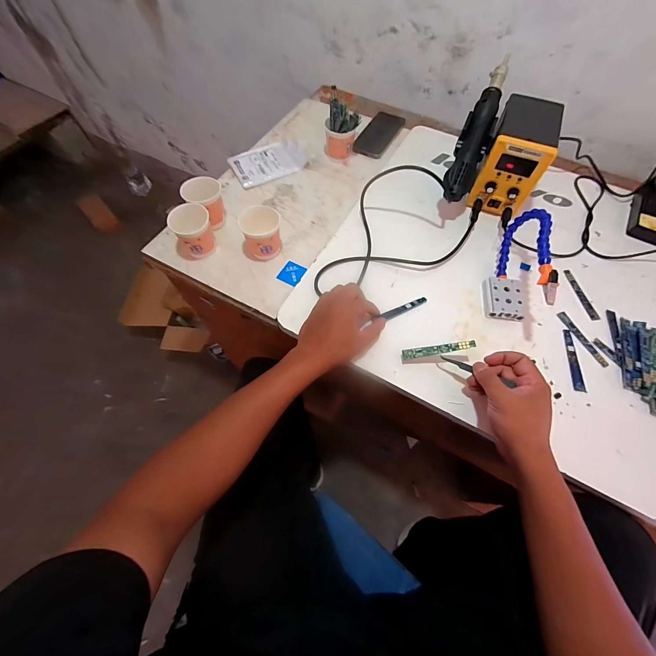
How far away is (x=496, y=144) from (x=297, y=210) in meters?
0.367

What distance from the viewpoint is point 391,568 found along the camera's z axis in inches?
21.37

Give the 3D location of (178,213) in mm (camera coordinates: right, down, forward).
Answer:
(-251, -193, 520)

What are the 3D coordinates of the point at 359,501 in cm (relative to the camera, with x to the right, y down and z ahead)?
(10.4, 57.4, 102.6)

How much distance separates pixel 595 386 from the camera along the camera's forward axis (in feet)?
1.475

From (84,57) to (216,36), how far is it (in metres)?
0.747

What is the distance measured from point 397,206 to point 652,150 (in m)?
0.551

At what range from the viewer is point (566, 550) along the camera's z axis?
0.305 metres

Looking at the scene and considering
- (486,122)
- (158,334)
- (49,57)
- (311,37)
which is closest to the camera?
(486,122)

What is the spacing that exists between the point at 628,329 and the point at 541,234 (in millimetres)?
212

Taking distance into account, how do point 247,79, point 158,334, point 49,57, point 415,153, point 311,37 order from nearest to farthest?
point 415,153, point 311,37, point 247,79, point 158,334, point 49,57

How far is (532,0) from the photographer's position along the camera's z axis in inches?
22.66

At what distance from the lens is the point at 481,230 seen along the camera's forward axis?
0.592 metres

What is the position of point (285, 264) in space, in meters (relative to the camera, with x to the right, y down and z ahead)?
(-0.078, -0.117, 0.568)

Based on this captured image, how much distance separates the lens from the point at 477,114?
1.772 ft

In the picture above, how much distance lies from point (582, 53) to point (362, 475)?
1181 mm

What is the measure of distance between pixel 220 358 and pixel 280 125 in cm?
79.4

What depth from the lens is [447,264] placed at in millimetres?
554

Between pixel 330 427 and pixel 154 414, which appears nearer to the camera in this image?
pixel 330 427

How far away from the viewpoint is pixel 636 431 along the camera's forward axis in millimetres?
428

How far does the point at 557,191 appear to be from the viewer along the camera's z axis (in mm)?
639

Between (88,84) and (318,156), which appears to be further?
(88,84)

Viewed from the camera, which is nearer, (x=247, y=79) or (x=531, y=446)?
(x=531, y=446)
